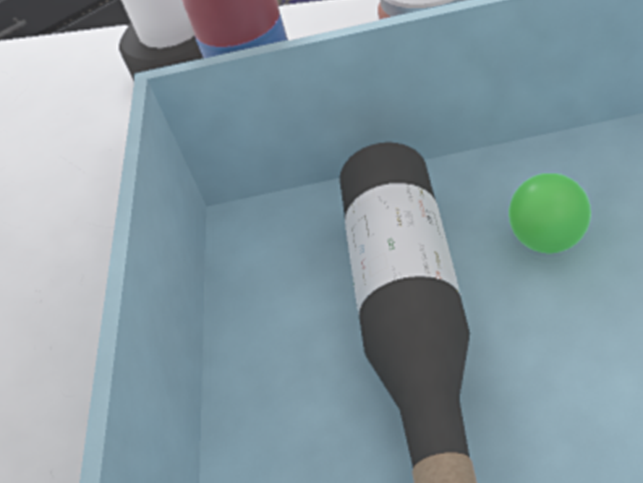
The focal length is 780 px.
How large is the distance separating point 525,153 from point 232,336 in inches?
9.60

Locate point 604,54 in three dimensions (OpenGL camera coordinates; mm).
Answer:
(191, 126, -518)

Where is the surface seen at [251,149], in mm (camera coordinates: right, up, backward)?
(-49, 64, -555)

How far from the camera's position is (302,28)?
2.403ft

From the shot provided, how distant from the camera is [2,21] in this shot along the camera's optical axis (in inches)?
60.76

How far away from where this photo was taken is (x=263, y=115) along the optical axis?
1.753 ft

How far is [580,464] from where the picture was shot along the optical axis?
15.61 inches

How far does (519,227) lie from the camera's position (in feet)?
1.550

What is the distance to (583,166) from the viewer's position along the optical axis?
1.757ft

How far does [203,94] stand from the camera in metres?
0.518

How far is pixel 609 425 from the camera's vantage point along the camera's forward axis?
407 mm
